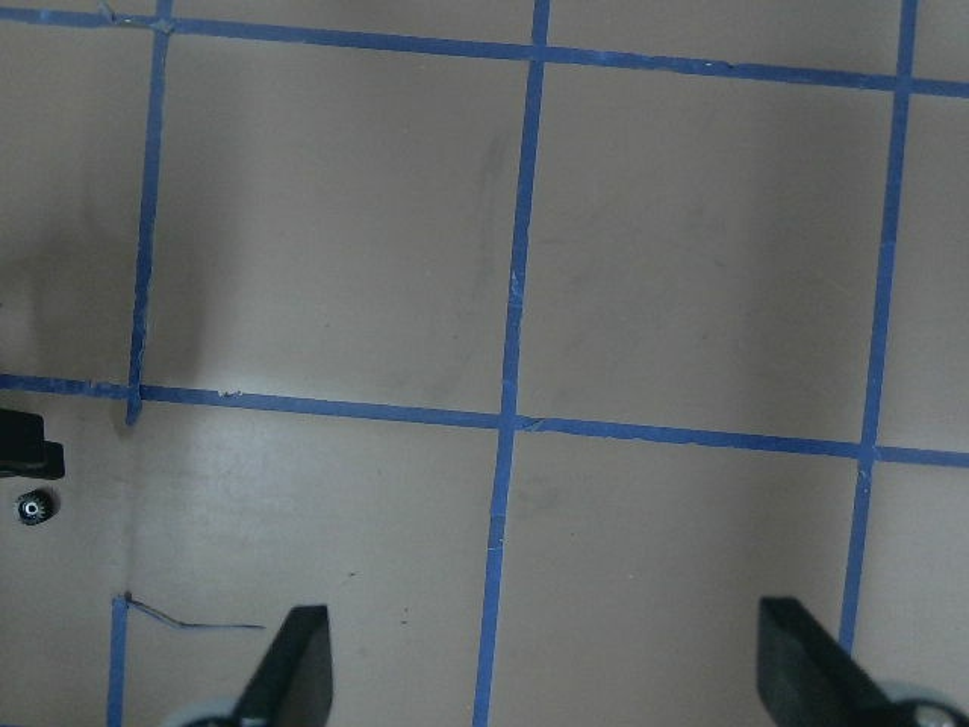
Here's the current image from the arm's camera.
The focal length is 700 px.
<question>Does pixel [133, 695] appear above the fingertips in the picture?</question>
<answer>no</answer>
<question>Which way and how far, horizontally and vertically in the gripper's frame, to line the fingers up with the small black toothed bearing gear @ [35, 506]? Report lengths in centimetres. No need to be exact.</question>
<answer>left by 31 cm / down by 7 cm</answer>
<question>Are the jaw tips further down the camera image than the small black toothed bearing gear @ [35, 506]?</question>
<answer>yes</answer>
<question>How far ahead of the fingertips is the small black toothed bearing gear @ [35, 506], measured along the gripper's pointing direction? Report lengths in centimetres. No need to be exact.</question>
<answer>approx. 29 cm</answer>
